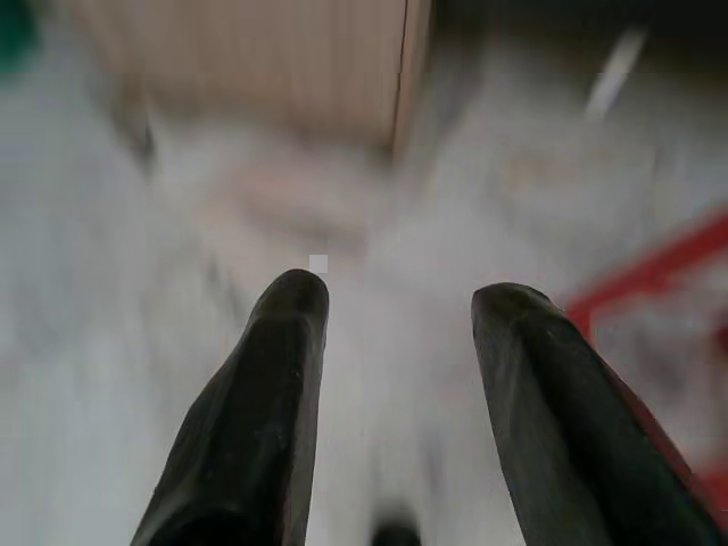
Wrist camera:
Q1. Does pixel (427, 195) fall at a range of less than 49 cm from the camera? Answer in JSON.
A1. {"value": false}

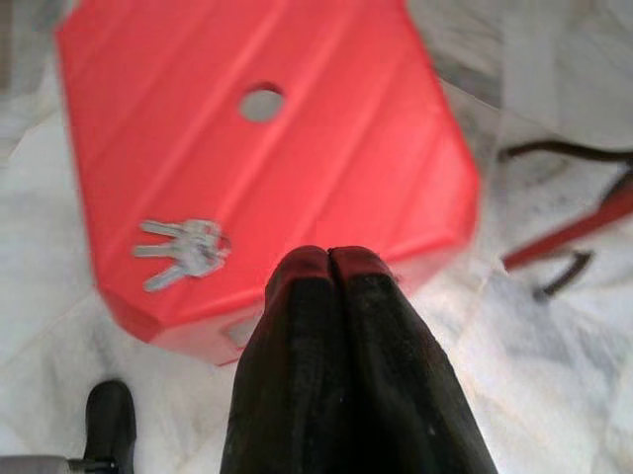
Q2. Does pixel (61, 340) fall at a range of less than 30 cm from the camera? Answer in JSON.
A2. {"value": false}

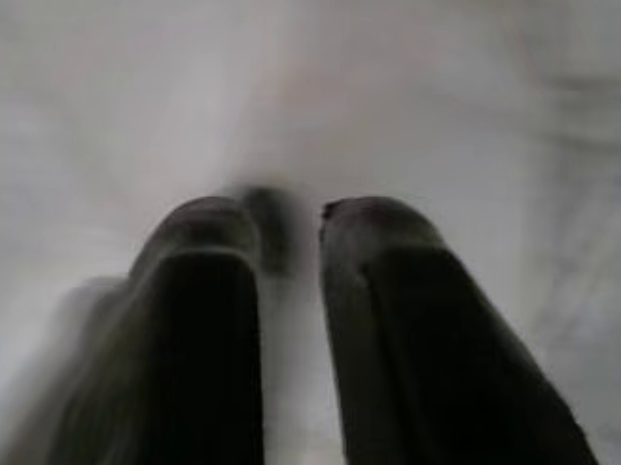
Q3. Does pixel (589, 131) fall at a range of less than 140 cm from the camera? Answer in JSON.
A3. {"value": true}

